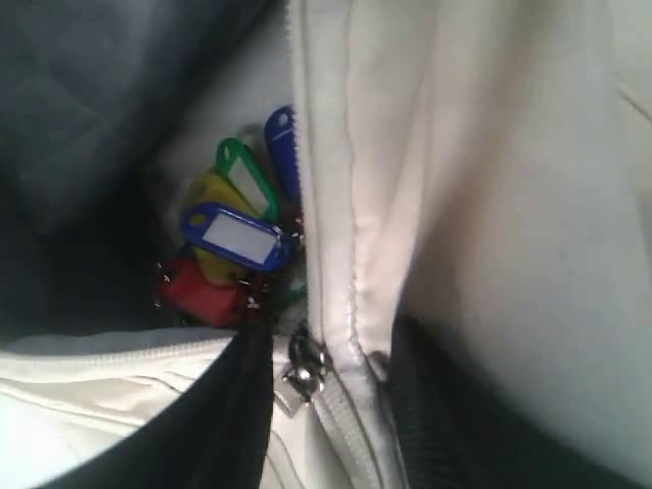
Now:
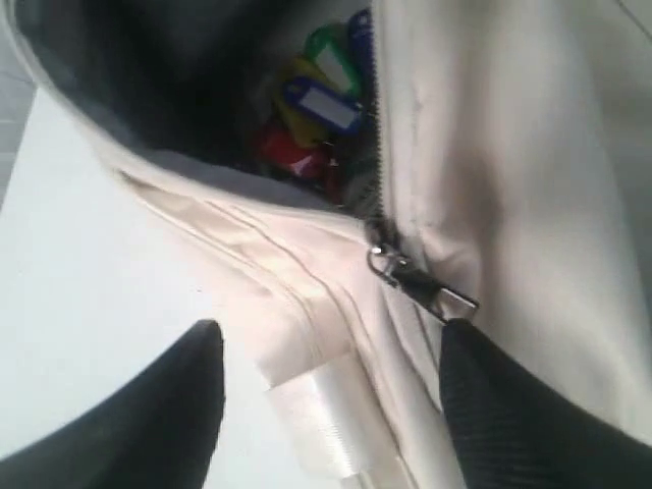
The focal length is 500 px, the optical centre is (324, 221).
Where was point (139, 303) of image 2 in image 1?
out of view
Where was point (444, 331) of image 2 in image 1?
on the gripper
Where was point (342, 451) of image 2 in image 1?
out of view
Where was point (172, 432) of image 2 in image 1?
on the gripper
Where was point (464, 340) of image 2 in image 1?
on the gripper
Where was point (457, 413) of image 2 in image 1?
on the gripper
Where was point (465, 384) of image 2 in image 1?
on the gripper
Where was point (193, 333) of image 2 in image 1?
on the gripper
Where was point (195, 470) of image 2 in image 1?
on the gripper
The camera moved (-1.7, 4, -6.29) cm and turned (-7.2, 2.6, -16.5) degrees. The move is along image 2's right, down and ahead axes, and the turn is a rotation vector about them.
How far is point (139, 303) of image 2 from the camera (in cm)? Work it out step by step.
In image 1: out of view, so can't triangulate
Estimated depth ≈ 42.6 cm
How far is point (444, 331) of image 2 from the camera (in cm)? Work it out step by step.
In image 1: it moves with the camera, so can't triangulate
Estimated depth ≈ 11.3 cm
